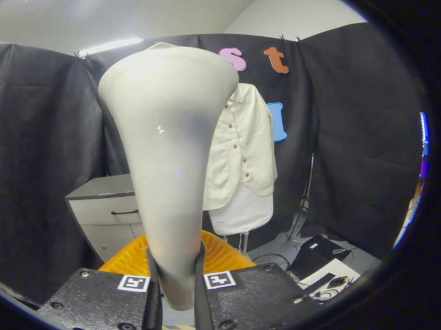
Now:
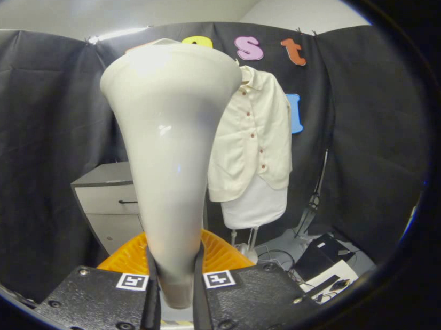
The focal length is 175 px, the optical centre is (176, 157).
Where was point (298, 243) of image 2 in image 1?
[291, 246]
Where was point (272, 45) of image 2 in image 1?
[254, 55]
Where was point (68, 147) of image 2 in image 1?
[61, 162]
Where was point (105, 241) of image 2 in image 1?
[100, 250]
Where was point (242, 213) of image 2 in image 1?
[229, 220]
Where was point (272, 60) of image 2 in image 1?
[254, 70]
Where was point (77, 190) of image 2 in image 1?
[71, 202]
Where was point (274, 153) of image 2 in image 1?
[257, 162]
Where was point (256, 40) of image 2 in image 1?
[239, 51]
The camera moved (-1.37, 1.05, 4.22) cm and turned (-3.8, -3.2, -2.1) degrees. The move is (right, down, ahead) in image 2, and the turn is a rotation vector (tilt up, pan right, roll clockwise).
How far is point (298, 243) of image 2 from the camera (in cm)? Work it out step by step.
In image 1: (291, 246)
Lens distortion: too large to triangulate
Depth ≈ 113.6 cm
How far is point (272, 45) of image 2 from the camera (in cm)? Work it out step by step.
In image 1: (254, 55)
Lens distortion: too large to triangulate
Depth ≈ 79.8 cm
